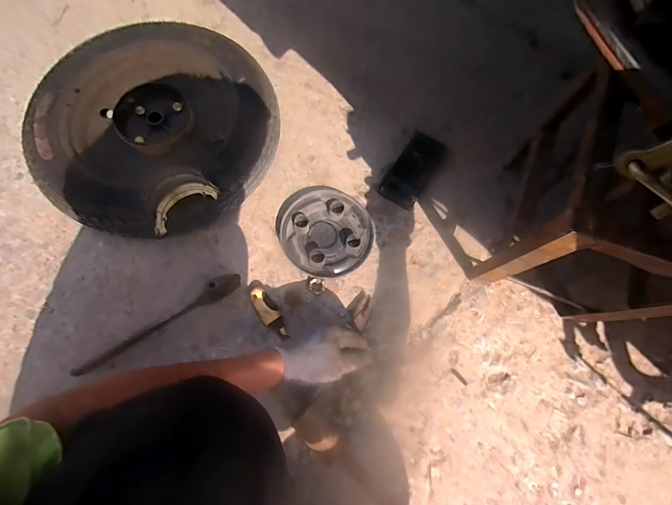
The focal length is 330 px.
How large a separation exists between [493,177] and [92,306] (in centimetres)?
78.3

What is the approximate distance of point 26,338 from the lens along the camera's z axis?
56.9 centimetres

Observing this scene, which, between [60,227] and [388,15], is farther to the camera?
[388,15]

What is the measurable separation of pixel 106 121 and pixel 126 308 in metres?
0.374

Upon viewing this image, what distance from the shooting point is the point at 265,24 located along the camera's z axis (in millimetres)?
793

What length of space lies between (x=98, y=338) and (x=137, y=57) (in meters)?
0.546

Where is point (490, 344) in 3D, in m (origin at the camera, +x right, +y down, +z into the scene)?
(0.267, 0.159, 0.578)

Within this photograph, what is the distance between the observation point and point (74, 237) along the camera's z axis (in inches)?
24.49

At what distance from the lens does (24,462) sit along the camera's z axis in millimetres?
224

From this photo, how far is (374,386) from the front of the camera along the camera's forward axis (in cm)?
56.2

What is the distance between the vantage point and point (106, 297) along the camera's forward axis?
59.0cm

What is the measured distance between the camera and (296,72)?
29.43 inches

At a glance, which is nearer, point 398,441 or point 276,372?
point 276,372

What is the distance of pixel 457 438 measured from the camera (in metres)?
0.526

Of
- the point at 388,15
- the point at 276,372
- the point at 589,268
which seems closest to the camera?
the point at 276,372

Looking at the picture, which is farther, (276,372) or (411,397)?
(411,397)

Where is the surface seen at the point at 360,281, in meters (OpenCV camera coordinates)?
(0.045, 0.052, 0.607)

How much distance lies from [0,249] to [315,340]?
1.975 feet

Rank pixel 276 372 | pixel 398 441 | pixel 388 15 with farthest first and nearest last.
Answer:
pixel 388 15
pixel 398 441
pixel 276 372

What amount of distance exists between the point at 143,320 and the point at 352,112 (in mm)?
575

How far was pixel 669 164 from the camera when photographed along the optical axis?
8.49 inches

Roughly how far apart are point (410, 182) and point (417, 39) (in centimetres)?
39.4

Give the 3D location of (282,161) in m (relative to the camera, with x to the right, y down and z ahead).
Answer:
(-0.108, -0.182, 0.674)
